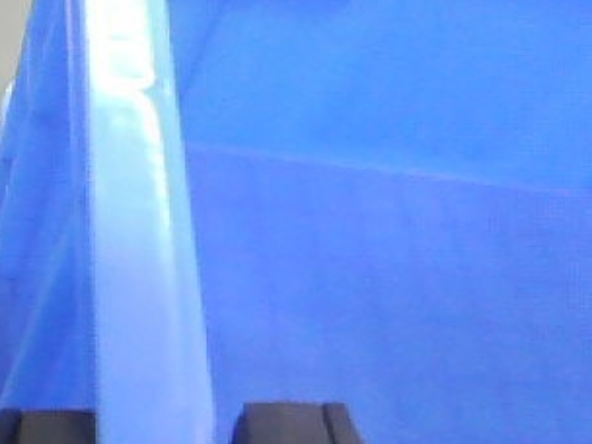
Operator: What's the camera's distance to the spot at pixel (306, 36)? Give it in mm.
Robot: 319
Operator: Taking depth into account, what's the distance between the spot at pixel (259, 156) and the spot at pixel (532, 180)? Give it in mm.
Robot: 116
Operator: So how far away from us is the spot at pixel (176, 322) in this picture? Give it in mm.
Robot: 105
